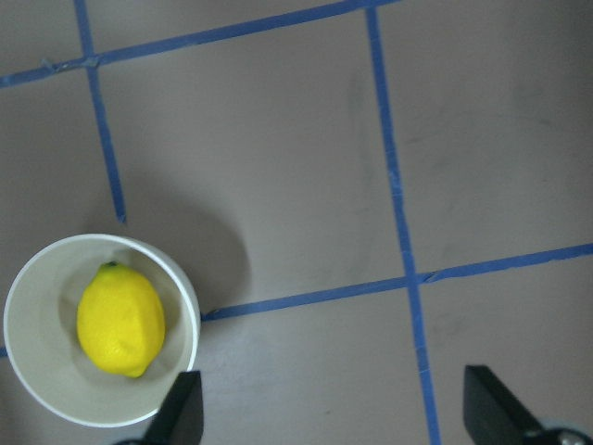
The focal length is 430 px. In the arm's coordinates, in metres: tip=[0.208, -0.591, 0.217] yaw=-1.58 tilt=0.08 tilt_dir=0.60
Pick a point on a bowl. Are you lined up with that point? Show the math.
Bowl: pixel (38, 353)
Spot straight below the gripper: (324, 276)
Offset right in the picture ≈ -0.232 m
Offset up in the picture ≈ -0.050 m
Picture right, in the arm's axes = (cos(yaw), sin(yaw)) = (cos(-1.58), sin(-1.58)) = (-0.009, -1.000)
Picture up, in the arm's axes = (-sin(yaw), cos(yaw)) = (1.000, -0.009)
Move = offset right × picture right + offset up × picture up = -0.232 × (-0.009, -1.000) + (-0.050) × (1.000, -0.009) = (-0.048, 0.232) m
Goal = tip + move = (0.208, -0.591) + (-0.048, 0.232) = (0.160, -0.359) m
Distance to move = √((-0.048)² + 0.232²) = 0.237 m
Lined up (within 0.02 m)? 0.237 ≥ 0.02, so no
